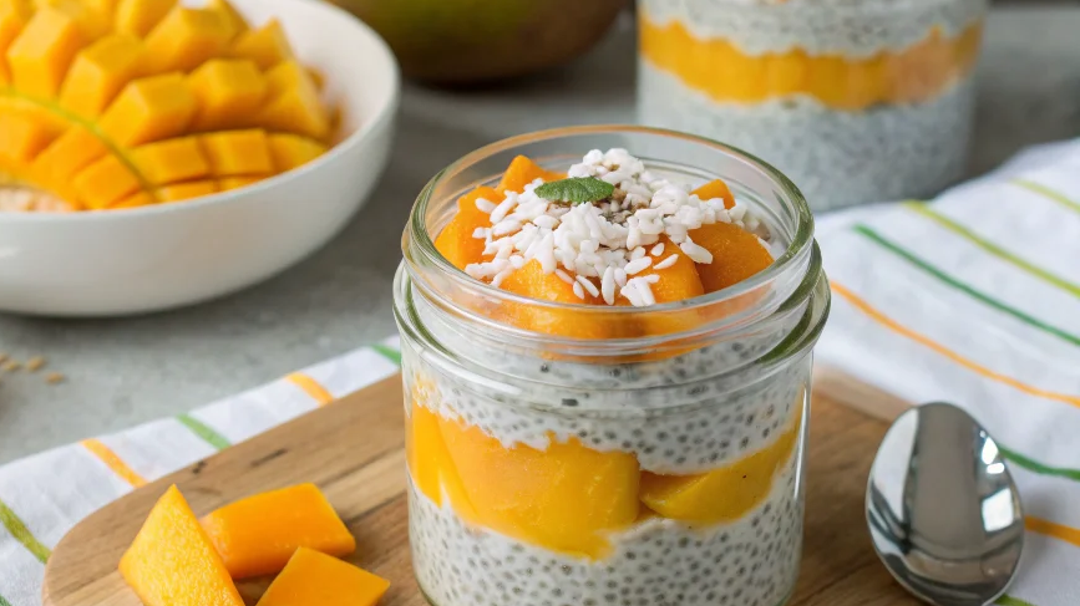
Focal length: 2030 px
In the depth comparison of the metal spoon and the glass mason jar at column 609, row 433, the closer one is the glass mason jar.
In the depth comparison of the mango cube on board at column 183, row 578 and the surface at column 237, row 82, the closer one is the mango cube on board at column 183, row 578.
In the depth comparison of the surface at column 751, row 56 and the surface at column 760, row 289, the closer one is the surface at column 760, row 289.
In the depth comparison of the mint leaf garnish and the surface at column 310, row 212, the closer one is the mint leaf garnish.
